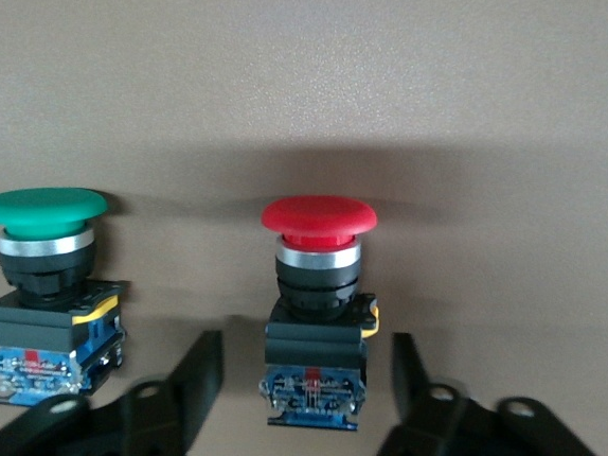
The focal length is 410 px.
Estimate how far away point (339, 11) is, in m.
0.146
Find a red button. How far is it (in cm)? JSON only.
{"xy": [317, 223], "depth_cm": 13.1}
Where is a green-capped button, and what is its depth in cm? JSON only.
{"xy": [43, 212], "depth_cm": 13.9}
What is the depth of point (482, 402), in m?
0.167
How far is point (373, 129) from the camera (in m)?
0.152
